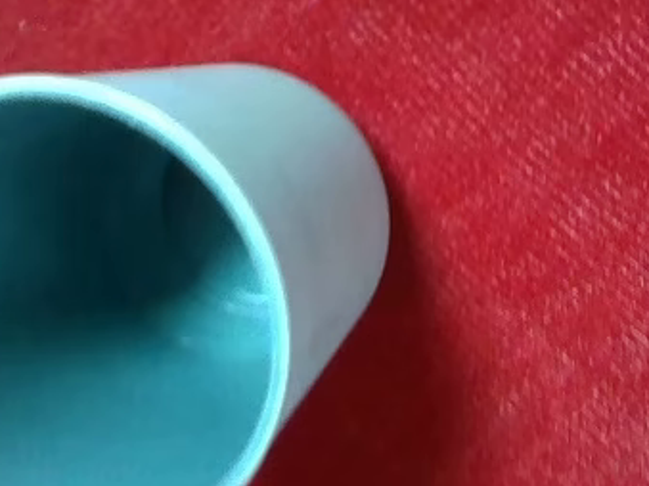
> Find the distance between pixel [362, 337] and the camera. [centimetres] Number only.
27.6
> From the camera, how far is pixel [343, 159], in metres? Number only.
0.229
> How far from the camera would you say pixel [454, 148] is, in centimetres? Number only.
26.2
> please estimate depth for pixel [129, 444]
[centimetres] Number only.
21.2
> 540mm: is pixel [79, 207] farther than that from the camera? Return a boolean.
false
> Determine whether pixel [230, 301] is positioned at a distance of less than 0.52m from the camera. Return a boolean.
true
